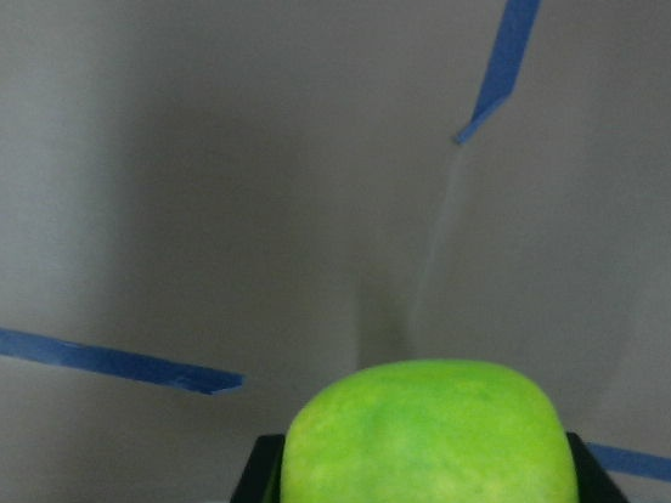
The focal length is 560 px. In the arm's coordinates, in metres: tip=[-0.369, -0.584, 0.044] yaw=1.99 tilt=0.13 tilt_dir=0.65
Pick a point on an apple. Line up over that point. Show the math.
Apple: at (415, 452)
Where the gripper would land: (403, 390)
Error right in the picture ≈ -0.002 m
Error up in the picture ≈ 0.020 m, ignoring height (the point only appears below the landing spot because of the viewpoint)
Picture right, in the arm's axes = (cos(yaw), sin(yaw)) = (cos(1.99), sin(1.99)) = (-0.407, 0.913)
Picture up, in the arm's axes = (-sin(yaw), cos(yaw)) = (-0.913, -0.407)
Move = error right · picture right + error up · picture up = -0.002 · (-0.407, 0.913) + 0.020 · (-0.913, -0.407) = (-0.017, -0.010) m
New position = tip + move = (-0.369, -0.584) + (-0.017, -0.010) = (-0.386, -0.594) m
Distance to move = √((-0.017)² + (-0.010)²) = 0.01972 m
Lined up before the move (within 0.02 m)? 0.01972 < 0.02, so yes
